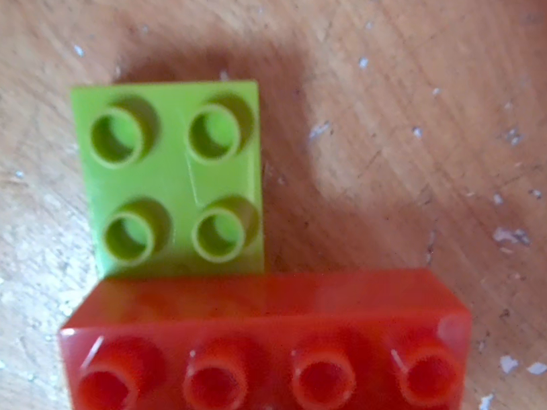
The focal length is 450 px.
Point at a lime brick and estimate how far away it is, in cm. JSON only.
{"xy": [169, 142], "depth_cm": 7.9}
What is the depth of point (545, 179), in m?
0.103
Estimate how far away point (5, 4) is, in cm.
8.8
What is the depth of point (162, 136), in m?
0.079
